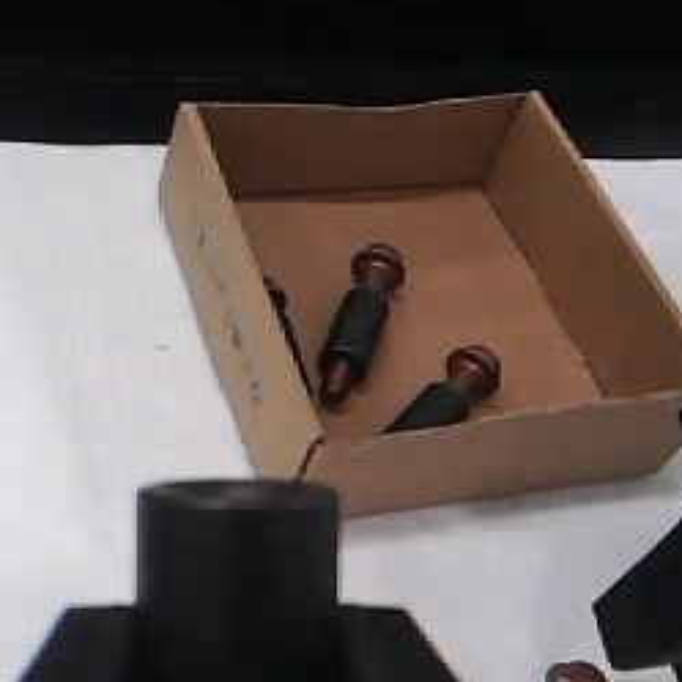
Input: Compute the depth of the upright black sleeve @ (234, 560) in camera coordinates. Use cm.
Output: 10.7 cm
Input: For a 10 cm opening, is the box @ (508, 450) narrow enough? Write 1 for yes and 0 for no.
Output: 0
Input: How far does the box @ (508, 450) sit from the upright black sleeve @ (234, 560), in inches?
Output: 13.1 in
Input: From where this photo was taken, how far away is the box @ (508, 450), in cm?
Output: 42.8 cm
